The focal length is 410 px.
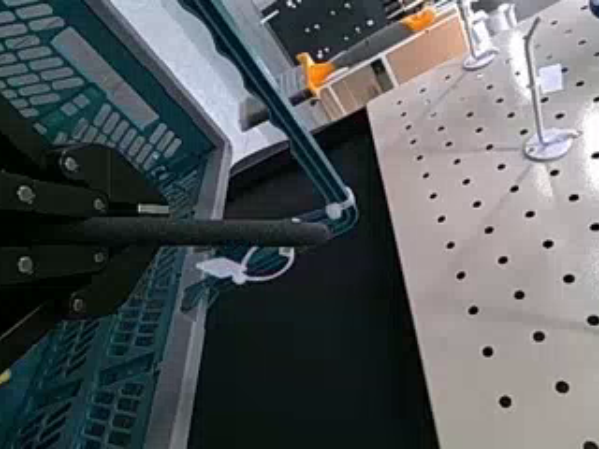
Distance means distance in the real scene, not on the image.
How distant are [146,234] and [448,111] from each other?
14.11 inches

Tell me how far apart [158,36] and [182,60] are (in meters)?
0.192

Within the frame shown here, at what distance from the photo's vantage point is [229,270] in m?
0.260

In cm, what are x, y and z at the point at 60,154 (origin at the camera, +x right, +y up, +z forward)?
(-5.9, 1.7, 10.5)

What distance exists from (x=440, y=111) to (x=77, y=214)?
373 millimetres

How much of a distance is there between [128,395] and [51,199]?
0.581ft

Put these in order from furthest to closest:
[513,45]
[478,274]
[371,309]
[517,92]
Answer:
[513,45], [517,92], [371,309], [478,274]

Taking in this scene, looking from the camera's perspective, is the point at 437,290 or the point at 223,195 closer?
the point at 437,290

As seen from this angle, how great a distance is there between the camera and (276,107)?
18.4cm

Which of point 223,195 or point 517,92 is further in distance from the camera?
point 517,92

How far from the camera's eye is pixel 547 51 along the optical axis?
370 mm

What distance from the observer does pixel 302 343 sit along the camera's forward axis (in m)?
0.333

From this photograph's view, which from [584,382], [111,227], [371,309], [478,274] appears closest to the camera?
[111,227]

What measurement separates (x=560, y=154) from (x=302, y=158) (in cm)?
20.5

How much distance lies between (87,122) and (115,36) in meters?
0.087

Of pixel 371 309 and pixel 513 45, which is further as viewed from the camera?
pixel 513 45

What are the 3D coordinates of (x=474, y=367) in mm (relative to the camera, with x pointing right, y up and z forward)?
(100, -82, 223)

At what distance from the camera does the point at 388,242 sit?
351mm

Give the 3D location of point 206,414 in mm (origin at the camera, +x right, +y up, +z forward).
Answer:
(-76, -159, 342)

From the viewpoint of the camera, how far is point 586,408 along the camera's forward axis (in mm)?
181

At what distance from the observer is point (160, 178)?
0.400m

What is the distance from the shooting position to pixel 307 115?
15.633ft

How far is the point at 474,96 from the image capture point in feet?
1.272
